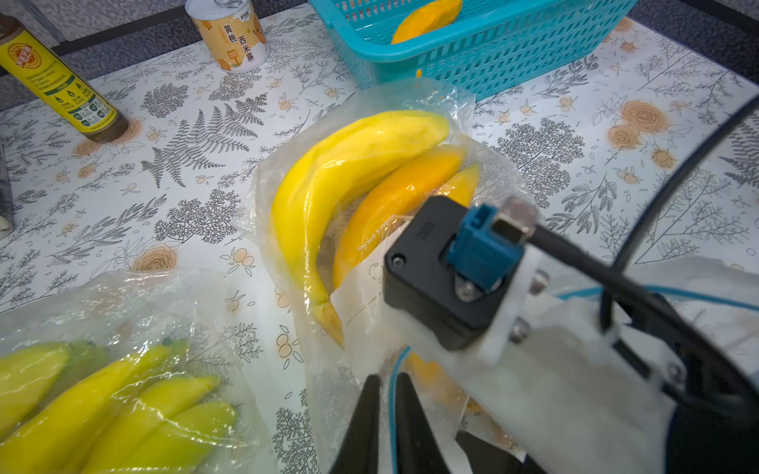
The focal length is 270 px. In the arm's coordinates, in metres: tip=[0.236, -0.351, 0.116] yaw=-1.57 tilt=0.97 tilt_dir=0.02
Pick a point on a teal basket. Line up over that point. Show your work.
Teal basket: at (514, 49)
Spot straight below the gripper: (388, 388)
Offset right in the picture ≈ 0.119 m
Offset up in the picture ≈ 0.259 m
Picture right, in the arm's axes = (cos(yaw), sin(yaw)) = (cos(-1.57), sin(-1.57)) = (0.001, -1.000)
Picture up, in the arm's axes = (-sin(yaw), cos(yaw)) = (1.000, 0.001)
Move = offset right × picture right + offset up × picture up = 0.119 × (0.001, -1.000) + 0.259 × (1.000, 0.001) = (0.259, -0.119) m
New position = tip + move = (0.236, -0.351) + (0.259, -0.119) = (0.495, -0.470) m
Distance to move = √(0.259² + (-0.119)²) = 0.285 m
Already lined up (within 0.02 m)? 0.285 ≥ 0.02, so no
